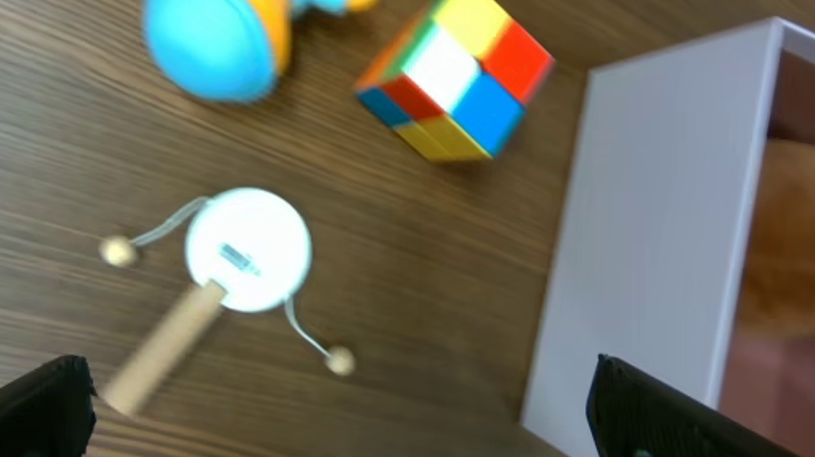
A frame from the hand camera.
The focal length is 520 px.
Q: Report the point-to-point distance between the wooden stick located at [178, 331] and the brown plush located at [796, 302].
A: 26 cm
